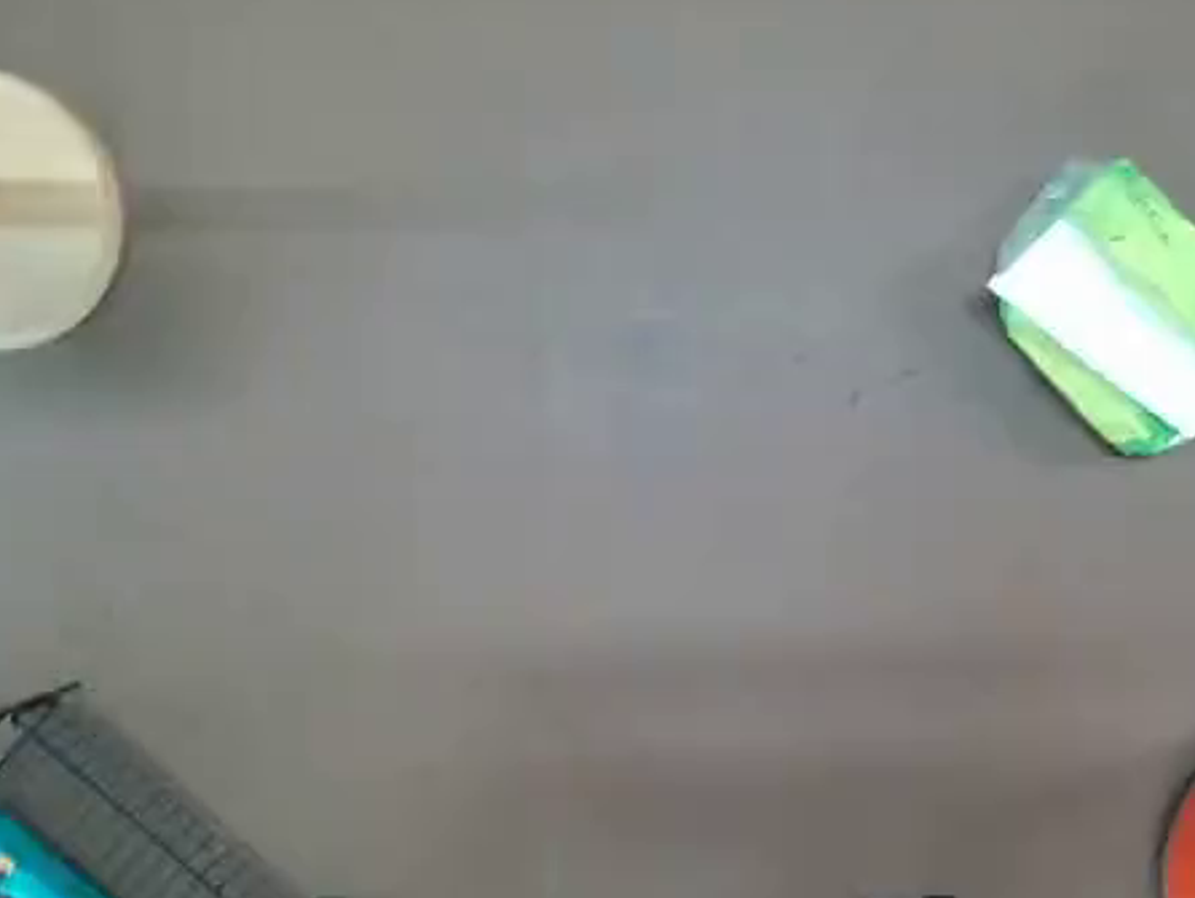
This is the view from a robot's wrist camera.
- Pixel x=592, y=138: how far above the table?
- Pixel x=592, y=138 is 0.0 centimetres above the table.
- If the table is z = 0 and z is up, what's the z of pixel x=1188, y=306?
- Measured up from the table, pixel x=1188, y=306 is at 4.7 centimetres.
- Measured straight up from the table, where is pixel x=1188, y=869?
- Relative to the table, the height of pixel x=1188, y=869 is 4.1 centimetres.
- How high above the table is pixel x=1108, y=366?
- Measured up from the table, pixel x=1108, y=366 is at 4.7 centimetres.
